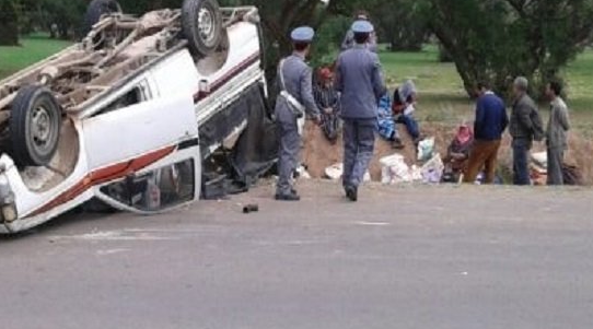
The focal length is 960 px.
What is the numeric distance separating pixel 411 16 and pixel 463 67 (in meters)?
2.25

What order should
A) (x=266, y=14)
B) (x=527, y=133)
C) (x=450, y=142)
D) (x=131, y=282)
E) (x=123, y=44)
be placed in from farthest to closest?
(x=266, y=14) → (x=450, y=142) → (x=527, y=133) → (x=123, y=44) → (x=131, y=282)

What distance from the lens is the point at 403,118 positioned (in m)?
17.5

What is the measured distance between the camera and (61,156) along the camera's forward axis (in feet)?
26.9

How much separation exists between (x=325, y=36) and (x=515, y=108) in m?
12.8

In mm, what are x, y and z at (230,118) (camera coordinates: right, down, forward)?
(-717, -498, 10397)

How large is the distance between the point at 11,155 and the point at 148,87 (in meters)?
1.58

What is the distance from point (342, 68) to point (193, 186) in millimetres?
1983

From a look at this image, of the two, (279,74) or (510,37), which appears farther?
(510,37)

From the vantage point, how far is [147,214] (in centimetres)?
906

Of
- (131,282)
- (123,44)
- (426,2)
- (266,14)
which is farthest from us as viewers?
(426,2)

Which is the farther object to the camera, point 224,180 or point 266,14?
point 266,14

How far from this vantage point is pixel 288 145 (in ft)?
33.1

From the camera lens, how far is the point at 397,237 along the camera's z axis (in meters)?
8.31

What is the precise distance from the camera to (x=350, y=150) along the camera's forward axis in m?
10.1

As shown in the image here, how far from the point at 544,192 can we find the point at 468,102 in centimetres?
1757

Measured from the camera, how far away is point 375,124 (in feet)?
32.9

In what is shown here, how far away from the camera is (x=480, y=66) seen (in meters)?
28.6

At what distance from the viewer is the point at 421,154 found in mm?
16315

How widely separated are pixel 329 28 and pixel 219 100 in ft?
55.1

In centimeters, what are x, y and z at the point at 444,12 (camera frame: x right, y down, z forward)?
(439, -451, 2873)

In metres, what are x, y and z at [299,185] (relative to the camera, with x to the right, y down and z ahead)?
(0.03, 0.24, 11.23)

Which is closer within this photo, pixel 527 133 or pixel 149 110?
pixel 149 110
